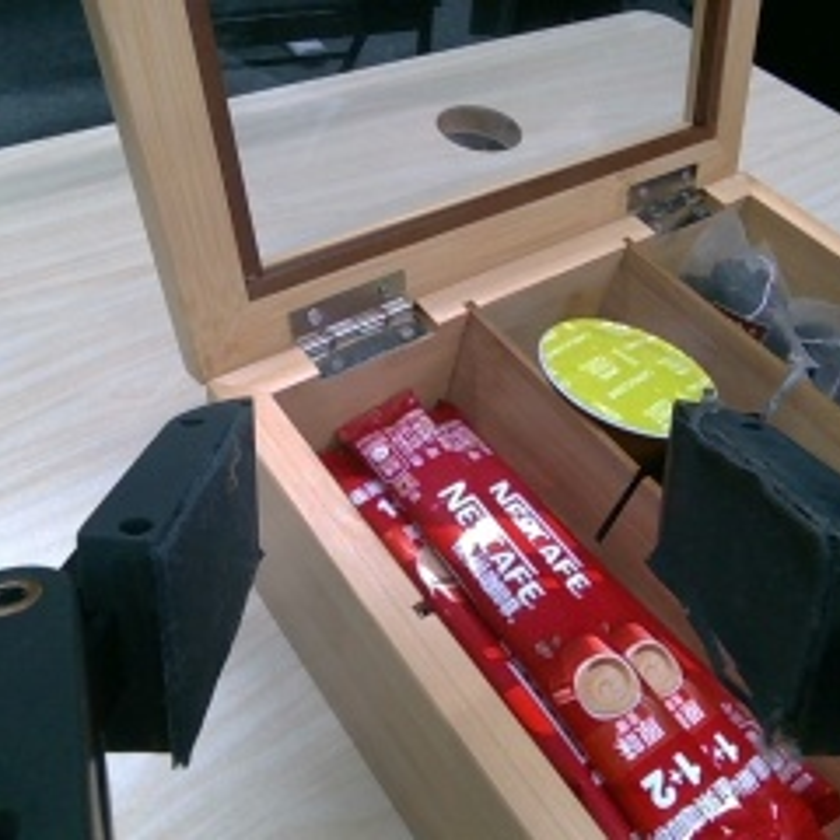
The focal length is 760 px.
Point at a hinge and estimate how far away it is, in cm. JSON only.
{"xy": [355, 323], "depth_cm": 21.4}
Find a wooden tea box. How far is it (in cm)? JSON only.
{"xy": [421, 197], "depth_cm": 22.3}
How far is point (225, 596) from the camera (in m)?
0.089
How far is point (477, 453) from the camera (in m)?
0.224
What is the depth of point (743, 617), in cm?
8.5
